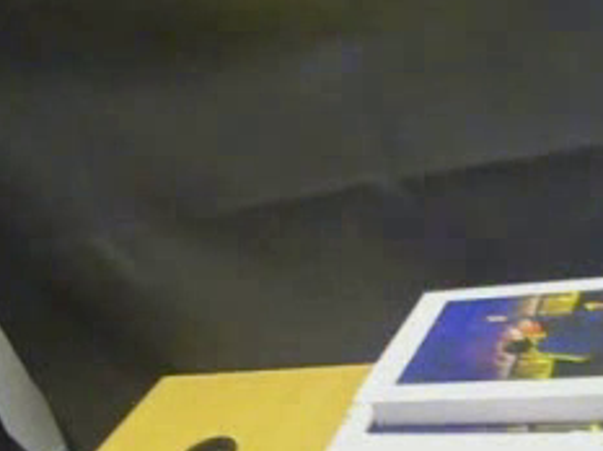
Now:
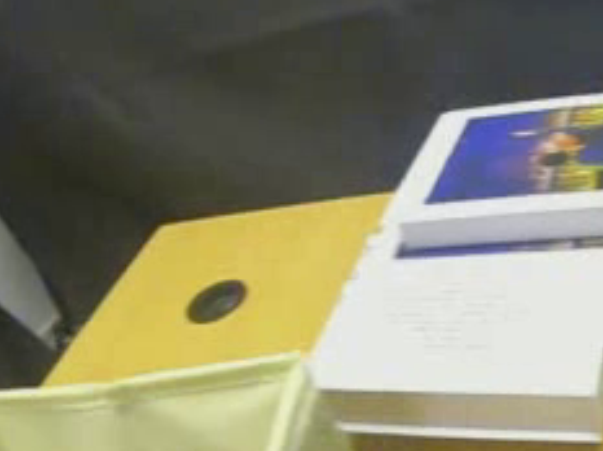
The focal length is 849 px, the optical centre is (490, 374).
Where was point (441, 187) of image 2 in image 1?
[413, 369]
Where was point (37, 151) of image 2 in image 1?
[52, 289]
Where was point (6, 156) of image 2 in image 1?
[23, 291]
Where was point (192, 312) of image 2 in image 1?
out of view
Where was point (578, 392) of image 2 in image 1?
out of view
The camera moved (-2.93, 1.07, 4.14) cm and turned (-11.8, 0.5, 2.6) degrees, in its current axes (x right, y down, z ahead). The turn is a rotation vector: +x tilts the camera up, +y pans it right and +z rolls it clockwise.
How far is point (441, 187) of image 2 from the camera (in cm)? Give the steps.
In image 1: (413, 369)
Lens distortion: too large to triangulate
Estimated depth: about 52.9 cm
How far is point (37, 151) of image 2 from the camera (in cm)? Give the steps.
In image 1: (52, 289)
Lens distortion: too large to triangulate
Estimated depth: about 85.3 cm
